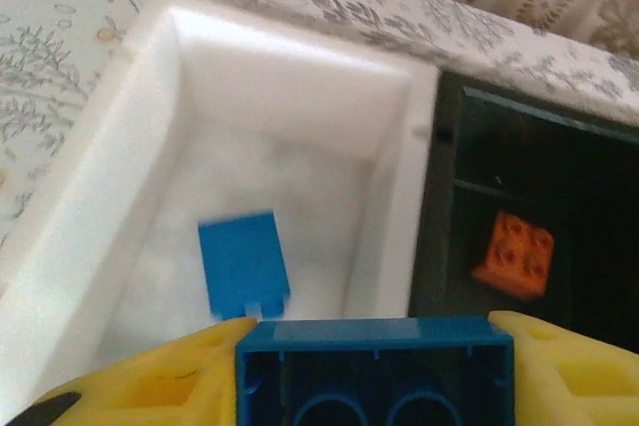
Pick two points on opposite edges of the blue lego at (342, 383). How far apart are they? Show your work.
Physical size ≈ 4.8 cm
Endpoints: (237, 383), (513, 383)
Apparent size = 513 - 237 = 276 px
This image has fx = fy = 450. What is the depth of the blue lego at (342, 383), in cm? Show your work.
Distance from the camera = focal length × physical size / apparent size = 450 × 4.8 / 276 = 7.8 cm
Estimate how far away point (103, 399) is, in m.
0.063
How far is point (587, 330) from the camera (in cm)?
22.1
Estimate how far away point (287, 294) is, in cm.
18.2
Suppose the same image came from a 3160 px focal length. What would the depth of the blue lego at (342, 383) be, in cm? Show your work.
Distance from the camera = focal length × physical size / apparent size = 3160 × 4.8 / 276 = 55.0 cm
